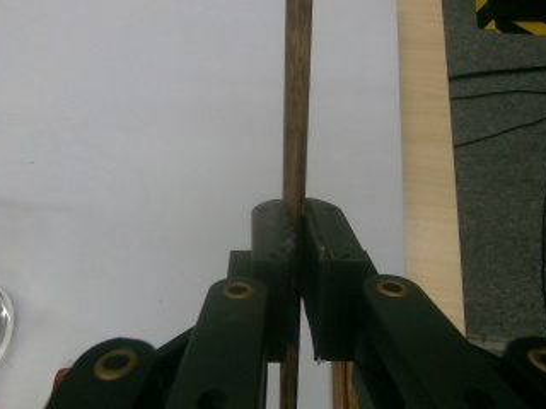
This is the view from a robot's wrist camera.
closer one (the white sheet at pixel <110, 109>, the chopstick at pixel <296, 103>) ... The chopstick
closer one (the spot at pixel <241, 155>, the spot at pixel <364, 387>) ... The spot at pixel <364, 387>
closer one (the spot at pixel <512, 275>, the spot at pixel <115, 261>) ... The spot at pixel <115, 261>
